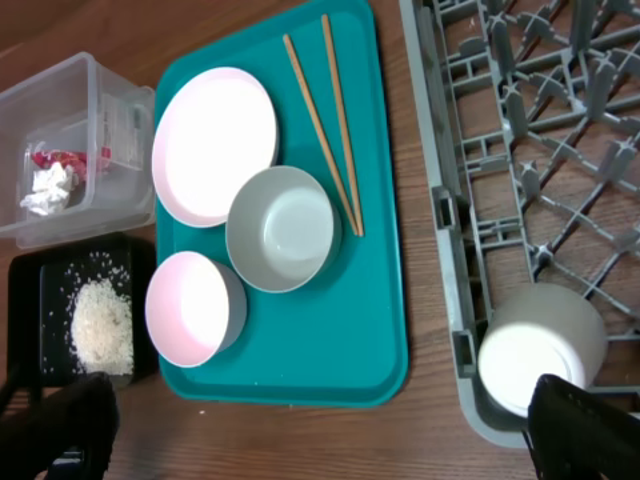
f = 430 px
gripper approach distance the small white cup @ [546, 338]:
4.8 inches
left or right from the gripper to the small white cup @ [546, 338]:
right
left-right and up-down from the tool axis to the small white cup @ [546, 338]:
4.8 inches to the right and 3.0 inches down
